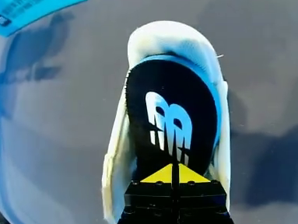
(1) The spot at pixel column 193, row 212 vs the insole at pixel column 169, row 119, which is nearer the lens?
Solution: Should be the spot at pixel column 193, row 212.
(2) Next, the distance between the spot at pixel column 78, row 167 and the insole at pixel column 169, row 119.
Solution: Around 0.191 metres, point to point.
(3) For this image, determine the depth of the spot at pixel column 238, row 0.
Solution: It's roughly 0.161 metres from the lens.
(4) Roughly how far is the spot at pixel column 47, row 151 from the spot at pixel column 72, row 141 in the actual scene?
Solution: About 0.070 metres.
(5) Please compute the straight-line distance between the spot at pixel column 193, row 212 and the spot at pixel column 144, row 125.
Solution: Estimated: 0.059 metres.
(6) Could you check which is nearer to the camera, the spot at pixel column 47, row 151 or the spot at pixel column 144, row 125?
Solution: The spot at pixel column 144, row 125 is closest.
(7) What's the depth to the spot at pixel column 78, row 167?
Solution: 0.218 metres, roughly.
